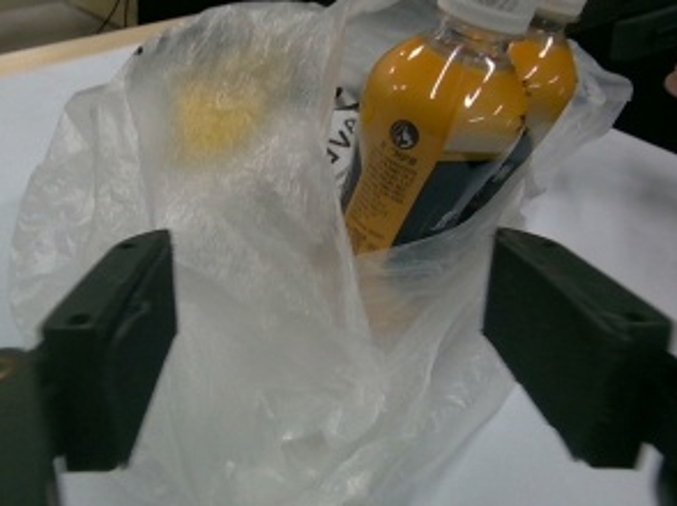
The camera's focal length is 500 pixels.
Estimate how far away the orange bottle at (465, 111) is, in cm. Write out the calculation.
Real span ≈ 5.6 cm
Edges: (365, 93), (523, 122)
Apparent span = √((523 − 365)² + (122 − 93)²) = 161 px
Distance = focal length × real span / apparent span = 500 × 5.6 / 161 = 17.4 cm
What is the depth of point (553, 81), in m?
0.208
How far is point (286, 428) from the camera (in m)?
0.183
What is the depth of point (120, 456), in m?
0.070
